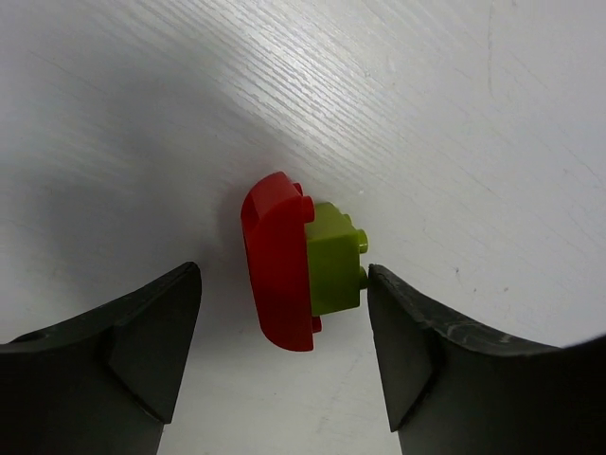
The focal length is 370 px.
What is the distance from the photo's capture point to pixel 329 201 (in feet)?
0.510

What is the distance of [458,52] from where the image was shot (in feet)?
0.470

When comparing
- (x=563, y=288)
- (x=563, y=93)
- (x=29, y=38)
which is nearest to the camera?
(x=29, y=38)

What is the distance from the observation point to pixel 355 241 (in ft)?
0.425

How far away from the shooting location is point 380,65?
5.45 inches

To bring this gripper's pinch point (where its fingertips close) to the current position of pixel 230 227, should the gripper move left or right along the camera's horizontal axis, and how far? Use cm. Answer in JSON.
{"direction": "left", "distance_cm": 2.1}

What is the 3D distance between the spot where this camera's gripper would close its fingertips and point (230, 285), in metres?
0.026

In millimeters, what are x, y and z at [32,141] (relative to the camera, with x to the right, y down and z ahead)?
(-88, -30, 122)

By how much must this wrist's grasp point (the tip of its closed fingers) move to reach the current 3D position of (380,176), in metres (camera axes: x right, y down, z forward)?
(0.041, -0.040, 0.007)

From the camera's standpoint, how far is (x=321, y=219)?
140mm

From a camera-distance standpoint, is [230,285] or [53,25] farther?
[230,285]

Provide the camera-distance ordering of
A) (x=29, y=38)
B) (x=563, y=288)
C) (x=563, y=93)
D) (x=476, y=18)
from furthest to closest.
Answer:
1. (x=563, y=288)
2. (x=563, y=93)
3. (x=476, y=18)
4. (x=29, y=38)

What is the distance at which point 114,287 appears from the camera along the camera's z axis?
0.487 feet

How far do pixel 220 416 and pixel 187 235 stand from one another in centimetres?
10.1

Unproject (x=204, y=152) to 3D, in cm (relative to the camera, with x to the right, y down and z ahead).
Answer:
(-3.4, -2.9, 13.6)

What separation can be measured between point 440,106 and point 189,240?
11.5 cm

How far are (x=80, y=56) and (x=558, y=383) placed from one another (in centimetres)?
14.3

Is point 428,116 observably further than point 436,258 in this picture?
No

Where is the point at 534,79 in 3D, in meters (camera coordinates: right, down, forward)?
(0.101, -0.064, 0.155)

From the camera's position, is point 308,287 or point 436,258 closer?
point 308,287

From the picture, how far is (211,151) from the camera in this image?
13.7cm

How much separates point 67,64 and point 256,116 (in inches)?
2.43

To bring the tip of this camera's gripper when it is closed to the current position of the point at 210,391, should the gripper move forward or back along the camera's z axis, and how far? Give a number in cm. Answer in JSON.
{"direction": "forward", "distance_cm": 3.1}

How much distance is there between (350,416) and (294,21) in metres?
0.199

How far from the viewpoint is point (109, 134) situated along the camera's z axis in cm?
12.7

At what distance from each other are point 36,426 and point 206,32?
0.116 meters

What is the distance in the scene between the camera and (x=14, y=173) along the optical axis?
125 mm
